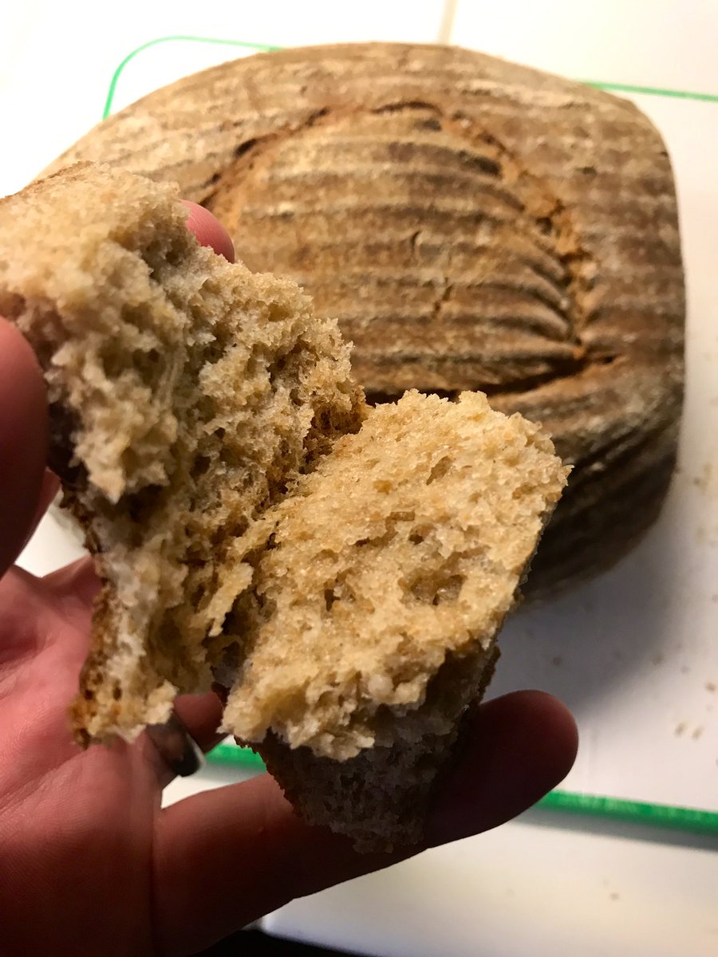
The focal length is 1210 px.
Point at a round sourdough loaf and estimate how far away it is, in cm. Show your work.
Pixel: (454, 245)
Edges: (215, 68), (679, 412)
Size in the image = √((679 - 215)² + (412 - 68)²) = 578 px
True size ≈ 16.6 cm
Depth = focal length · true size / size in the image = 1210 · 16.6 / 578 = 34.8 cm
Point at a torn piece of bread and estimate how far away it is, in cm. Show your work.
Pixel: (384, 606)
Edges: (305, 813), (473, 395)
Size in the image = √((473 - 305)² + (813 - 395)²) = 450 px
True size ≈ 8.8 cm
Depth = focal length · true size / size in the image = 1210 · 8.8 / 450 = 23.7 cm
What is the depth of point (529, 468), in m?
0.24
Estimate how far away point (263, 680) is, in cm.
22.8
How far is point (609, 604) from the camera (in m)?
0.40
